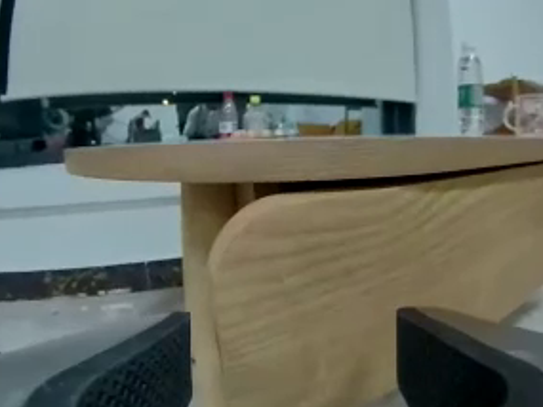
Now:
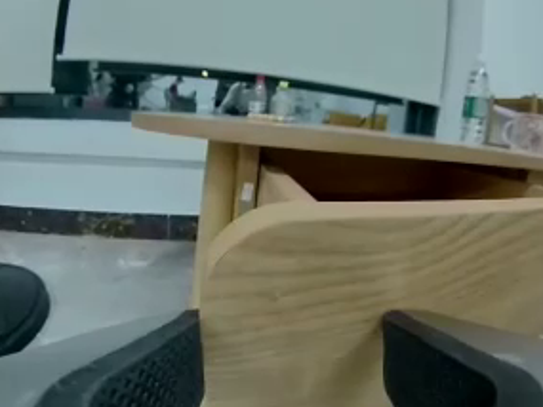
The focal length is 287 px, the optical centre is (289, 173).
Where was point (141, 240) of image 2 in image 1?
[118, 294]
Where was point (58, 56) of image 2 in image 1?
[1, 96]
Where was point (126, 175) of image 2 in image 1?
[93, 224]
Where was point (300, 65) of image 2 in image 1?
[265, 78]
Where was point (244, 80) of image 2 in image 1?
[209, 101]
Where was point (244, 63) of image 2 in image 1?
[210, 82]
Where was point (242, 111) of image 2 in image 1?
[211, 134]
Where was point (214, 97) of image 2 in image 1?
[177, 125]
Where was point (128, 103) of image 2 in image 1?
[90, 141]
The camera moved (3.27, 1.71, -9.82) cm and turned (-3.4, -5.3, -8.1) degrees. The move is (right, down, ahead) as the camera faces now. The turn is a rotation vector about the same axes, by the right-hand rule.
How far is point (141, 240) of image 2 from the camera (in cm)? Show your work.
Match in image 1: (118, 294)
Lens distortion: too large to triangulate
Estimated depth ≈ 92.2 cm
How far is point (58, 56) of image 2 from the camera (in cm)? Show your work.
Match in image 1: (1, 96)
Lens distortion: too large to triangulate
Estimated depth ≈ 86.5 cm
